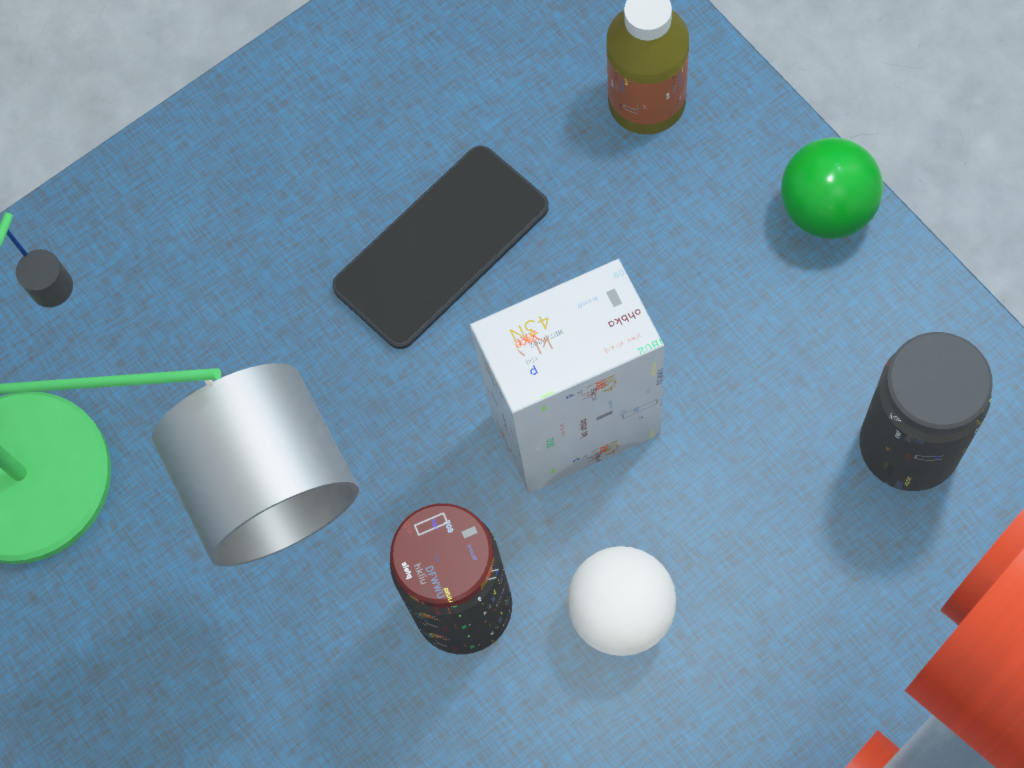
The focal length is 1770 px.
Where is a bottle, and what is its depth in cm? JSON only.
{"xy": [647, 66], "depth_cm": 115.0}
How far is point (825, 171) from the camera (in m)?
1.140
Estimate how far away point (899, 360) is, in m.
1.030
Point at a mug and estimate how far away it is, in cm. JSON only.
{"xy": [254, 464], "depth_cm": 91.9}
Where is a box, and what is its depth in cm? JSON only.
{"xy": [572, 374], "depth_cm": 100.2}
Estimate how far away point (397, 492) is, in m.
1.154
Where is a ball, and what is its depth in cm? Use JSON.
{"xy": [621, 601], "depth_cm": 105.2}
